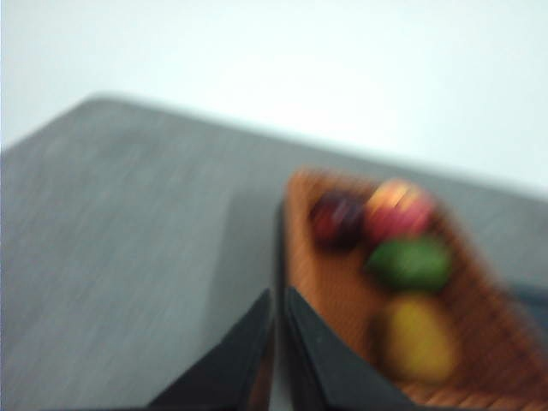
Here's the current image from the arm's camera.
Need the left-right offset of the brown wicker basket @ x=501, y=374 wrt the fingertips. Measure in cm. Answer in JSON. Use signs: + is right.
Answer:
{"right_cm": 16.8}
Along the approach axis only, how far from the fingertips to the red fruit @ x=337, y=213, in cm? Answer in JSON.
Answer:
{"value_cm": 27.1}
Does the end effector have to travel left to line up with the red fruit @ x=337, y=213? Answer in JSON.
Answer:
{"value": false}
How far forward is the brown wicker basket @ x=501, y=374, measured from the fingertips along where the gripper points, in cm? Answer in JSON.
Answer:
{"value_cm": 13.1}
